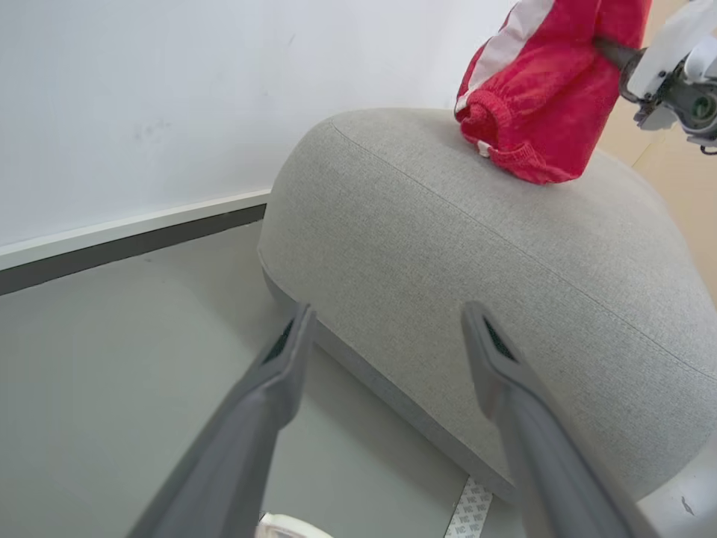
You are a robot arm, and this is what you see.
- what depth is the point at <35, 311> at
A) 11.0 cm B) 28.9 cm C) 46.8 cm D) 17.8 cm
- C)
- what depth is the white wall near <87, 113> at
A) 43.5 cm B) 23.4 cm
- A)
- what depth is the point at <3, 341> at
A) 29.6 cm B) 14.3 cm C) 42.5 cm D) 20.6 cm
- C)
